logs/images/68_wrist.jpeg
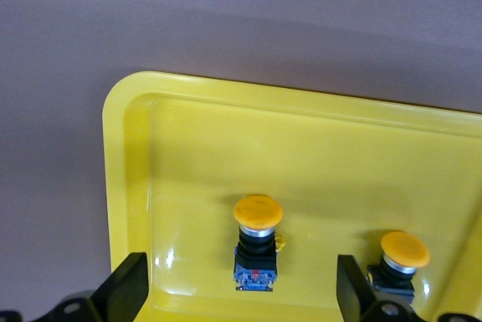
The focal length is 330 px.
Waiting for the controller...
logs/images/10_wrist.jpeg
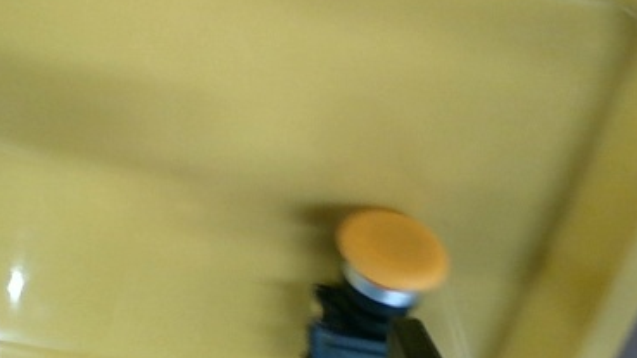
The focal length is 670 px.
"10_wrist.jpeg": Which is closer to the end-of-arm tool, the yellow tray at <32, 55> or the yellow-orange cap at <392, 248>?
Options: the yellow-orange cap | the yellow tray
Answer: the yellow-orange cap
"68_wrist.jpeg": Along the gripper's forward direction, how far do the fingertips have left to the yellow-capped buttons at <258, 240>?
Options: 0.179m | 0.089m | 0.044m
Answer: 0.089m
